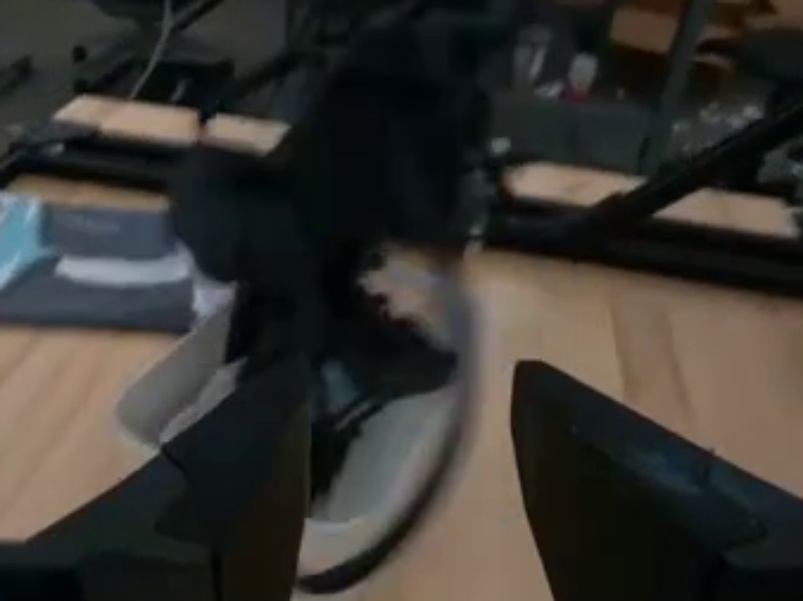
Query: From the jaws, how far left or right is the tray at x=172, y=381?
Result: Left 0.105 m
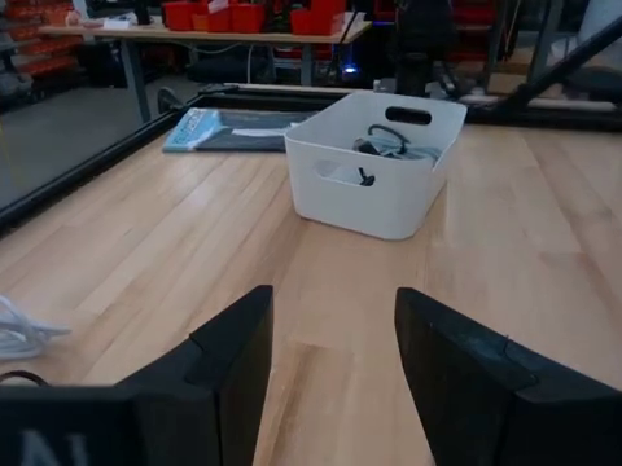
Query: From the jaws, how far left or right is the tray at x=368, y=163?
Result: Right 0.044 m
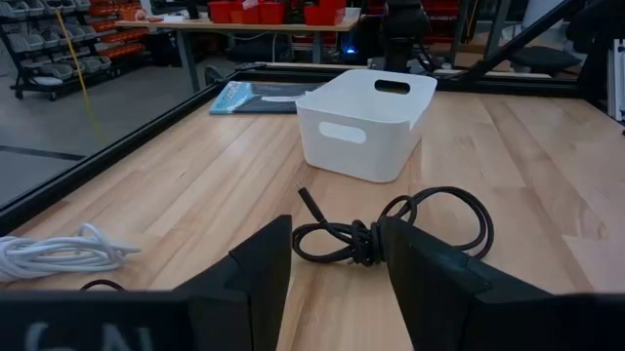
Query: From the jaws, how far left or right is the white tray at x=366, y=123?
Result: Right 0.047 m
